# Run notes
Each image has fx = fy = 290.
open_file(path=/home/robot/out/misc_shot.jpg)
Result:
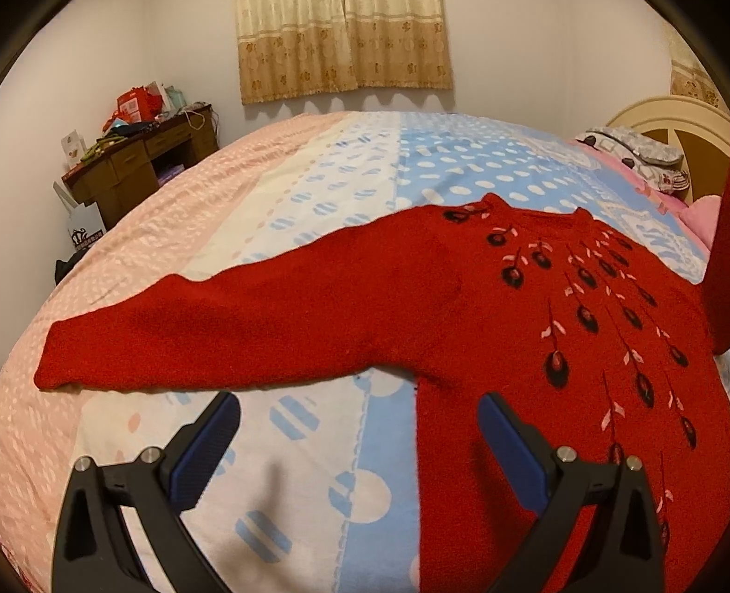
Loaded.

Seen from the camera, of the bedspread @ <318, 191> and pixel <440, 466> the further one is the bedspread @ <318, 191>.
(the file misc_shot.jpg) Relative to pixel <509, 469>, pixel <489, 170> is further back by 351 mm.
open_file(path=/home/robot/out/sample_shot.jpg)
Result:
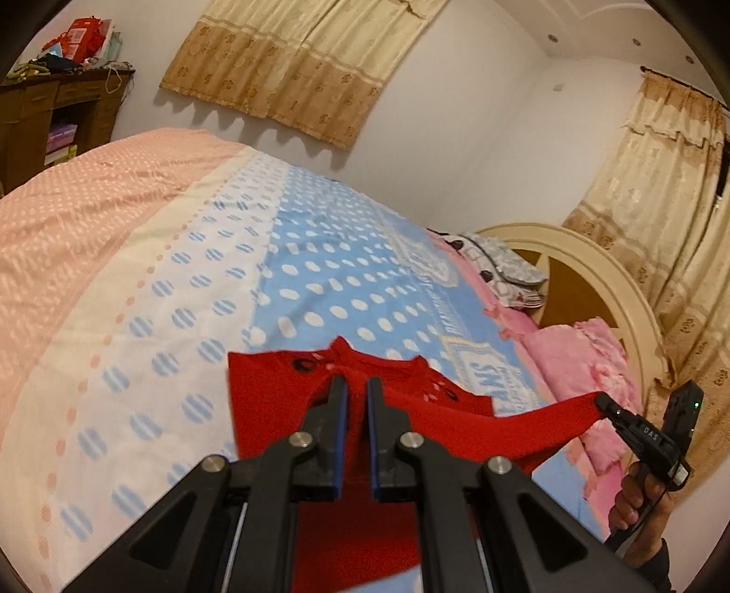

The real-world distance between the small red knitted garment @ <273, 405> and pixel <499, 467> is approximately 229 mm.
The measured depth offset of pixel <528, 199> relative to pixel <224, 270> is 1151 mm.
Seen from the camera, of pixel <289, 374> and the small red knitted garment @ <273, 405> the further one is pixel <289, 374>.
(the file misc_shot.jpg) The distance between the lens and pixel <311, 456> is 130 mm.
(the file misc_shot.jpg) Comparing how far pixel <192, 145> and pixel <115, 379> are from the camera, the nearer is pixel <115, 379>.
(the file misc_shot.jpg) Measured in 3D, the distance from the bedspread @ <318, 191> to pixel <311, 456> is 335 mm.
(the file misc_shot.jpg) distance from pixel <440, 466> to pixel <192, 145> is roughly 2287 mm
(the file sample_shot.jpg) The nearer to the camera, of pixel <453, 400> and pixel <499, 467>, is pixel <499, 467>.
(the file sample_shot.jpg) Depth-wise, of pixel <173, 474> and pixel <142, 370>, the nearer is pixel <173, 474>.
